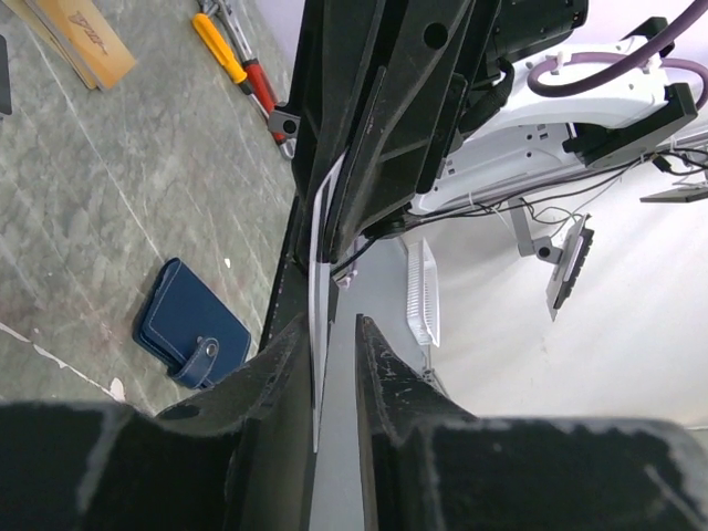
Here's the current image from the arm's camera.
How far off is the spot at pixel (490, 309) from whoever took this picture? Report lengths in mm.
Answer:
~1569mm
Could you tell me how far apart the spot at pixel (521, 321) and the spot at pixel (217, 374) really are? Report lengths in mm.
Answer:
~1421mm
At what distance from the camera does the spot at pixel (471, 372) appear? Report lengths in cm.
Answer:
~190.8cm
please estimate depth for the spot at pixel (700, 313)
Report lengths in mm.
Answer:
~1546mm
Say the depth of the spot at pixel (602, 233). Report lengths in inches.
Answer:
~50.5in
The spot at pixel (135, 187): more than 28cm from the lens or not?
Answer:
Yes
